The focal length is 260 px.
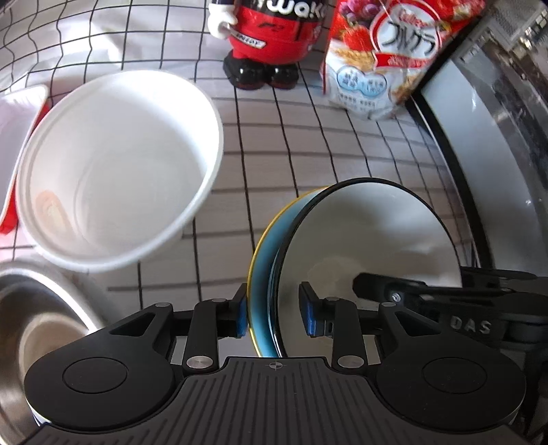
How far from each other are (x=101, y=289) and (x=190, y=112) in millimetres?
152

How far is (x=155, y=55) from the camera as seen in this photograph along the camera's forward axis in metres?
0.227

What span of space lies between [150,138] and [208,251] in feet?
0.408

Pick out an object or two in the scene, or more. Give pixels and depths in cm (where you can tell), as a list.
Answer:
- red cola-bottle figurine (267, 45): 20.3 cm
- stainless steel bowl (41, 328)
- red-edged white tray (17, 136)
- black grid (308, 144): 26.3 cm
- large white plastic bowl (120, 164): 20.2 cm

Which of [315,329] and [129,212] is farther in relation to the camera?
[129,212]

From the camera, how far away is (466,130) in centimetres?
26.0

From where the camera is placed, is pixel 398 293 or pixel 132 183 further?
pixel 132 183

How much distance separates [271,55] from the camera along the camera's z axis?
0.216 meters

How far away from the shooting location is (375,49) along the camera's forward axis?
0.201 m

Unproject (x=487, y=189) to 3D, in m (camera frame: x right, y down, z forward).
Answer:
(0.271, -0.048, 0.242)

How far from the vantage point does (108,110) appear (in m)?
0.157

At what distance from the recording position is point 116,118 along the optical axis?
16.7cm

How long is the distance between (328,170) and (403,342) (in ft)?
0.707

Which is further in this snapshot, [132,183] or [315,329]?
[132,183]

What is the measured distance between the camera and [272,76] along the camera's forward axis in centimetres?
27.2

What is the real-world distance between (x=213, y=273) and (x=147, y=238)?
0.061 meters

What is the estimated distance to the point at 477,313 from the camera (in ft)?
0.279

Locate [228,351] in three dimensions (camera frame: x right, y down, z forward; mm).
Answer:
(-35, 94, 176)
